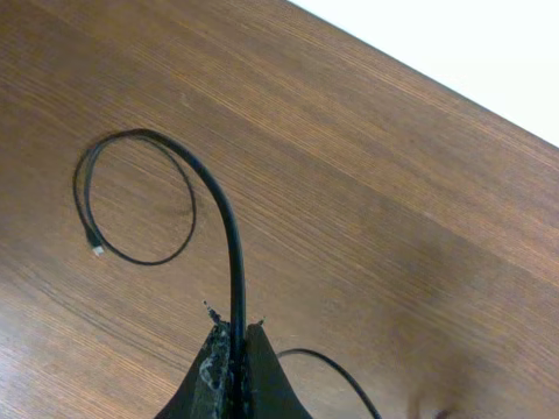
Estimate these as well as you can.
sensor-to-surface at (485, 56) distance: 392 mm
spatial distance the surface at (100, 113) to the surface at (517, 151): 474 mm
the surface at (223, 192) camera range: 403 mm
